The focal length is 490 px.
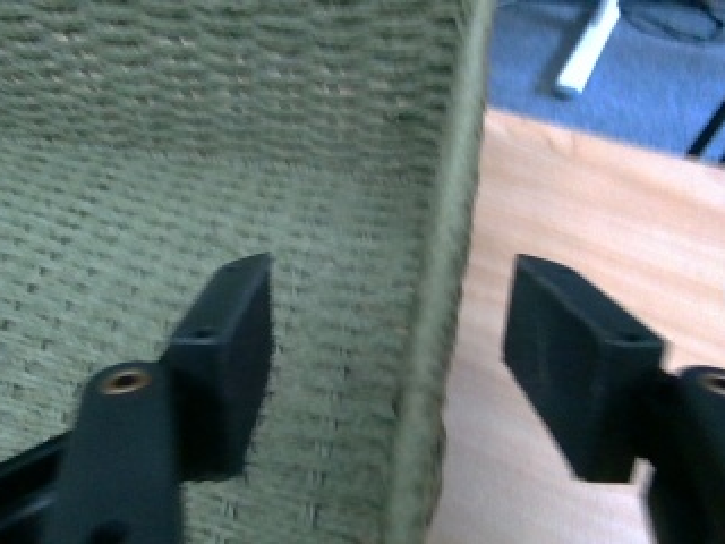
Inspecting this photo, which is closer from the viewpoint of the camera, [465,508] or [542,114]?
[465,508]

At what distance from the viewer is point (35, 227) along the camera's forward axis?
0.815ft

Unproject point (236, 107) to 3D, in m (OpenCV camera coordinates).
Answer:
(-0.064, -0.084, 0.248)

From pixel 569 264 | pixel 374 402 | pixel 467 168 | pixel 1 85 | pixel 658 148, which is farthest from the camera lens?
pixel 658 148

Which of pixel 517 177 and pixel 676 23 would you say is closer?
pixel 517 177

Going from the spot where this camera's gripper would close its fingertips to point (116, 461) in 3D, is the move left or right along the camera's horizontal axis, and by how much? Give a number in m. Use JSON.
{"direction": "left", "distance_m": 0.031}

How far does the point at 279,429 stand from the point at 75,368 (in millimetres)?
92

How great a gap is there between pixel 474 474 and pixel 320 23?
18.8 centimetres

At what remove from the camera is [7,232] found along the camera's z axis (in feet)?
0.809

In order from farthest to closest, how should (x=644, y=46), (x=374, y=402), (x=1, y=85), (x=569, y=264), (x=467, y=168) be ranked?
(x=644, y=46), (x=1, y=85), (x=569, y=264), (x=374, y=402), (x=467, y=168)

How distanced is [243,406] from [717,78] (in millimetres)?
1717

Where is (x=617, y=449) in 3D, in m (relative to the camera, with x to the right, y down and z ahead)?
(0.039, 0.027, 0.076)

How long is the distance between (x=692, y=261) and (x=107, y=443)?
9.98 inches

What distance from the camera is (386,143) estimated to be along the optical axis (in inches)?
9.81

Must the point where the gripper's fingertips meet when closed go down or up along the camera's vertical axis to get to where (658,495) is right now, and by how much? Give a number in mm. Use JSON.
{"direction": "down", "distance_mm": 24}

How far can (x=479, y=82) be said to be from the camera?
12.1 centimetres

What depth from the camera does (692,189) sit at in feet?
0.857

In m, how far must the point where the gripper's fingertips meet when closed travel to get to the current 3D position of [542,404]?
0.040

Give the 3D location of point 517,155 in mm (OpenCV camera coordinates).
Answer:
(87, -65, 280)

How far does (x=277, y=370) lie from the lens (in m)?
0.197

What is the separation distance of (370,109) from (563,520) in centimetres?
18.5

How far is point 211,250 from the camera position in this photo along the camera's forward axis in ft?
0.779

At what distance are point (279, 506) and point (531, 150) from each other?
0.739 feet

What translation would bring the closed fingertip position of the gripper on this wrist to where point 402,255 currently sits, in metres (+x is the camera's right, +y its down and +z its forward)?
(0.014, -0.014, 0.118)

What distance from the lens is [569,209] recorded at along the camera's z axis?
0.830 feet

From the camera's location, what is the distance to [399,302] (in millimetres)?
214

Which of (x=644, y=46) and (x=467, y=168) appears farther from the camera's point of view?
(x=644, y=46)
